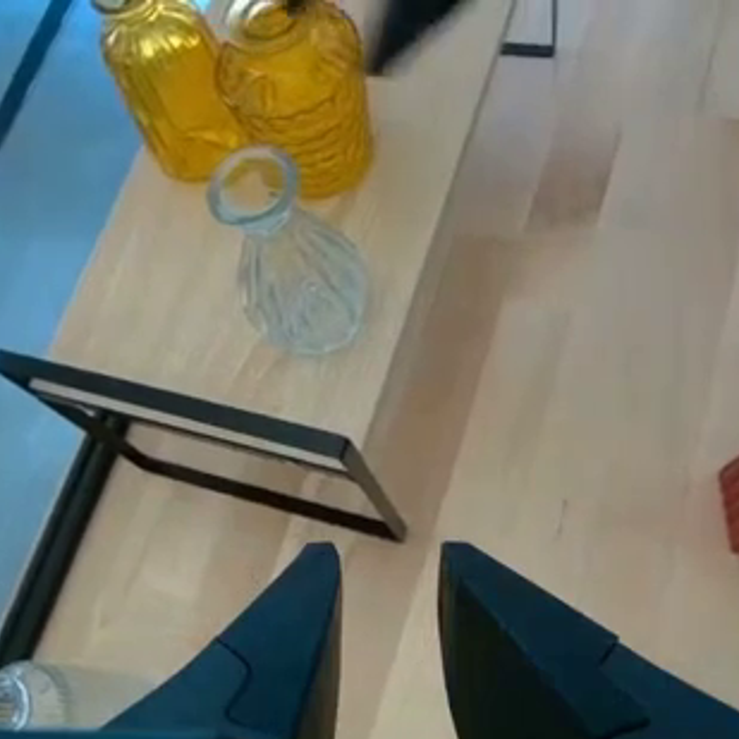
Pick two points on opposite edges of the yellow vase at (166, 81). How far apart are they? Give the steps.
True size ~ 5.2 cm
Edges: (125, 102), (215, 57)
Size in pixels = sqrt((215 - 125)**2 + (102 - 57)**2) = 101 px
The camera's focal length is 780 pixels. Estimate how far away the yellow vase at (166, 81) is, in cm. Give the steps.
Distance from the camera = focal length * true size / size in pixels = 780 * 5.2 / 101 = 40.2 cm
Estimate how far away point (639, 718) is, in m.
0.060
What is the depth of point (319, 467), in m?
0.361
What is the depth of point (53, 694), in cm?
40.3
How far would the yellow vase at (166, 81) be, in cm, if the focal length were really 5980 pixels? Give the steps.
Distance from the camera = focal length * true size / size in pixels = 5980 * 5.2 / 101 = 307.9 cm
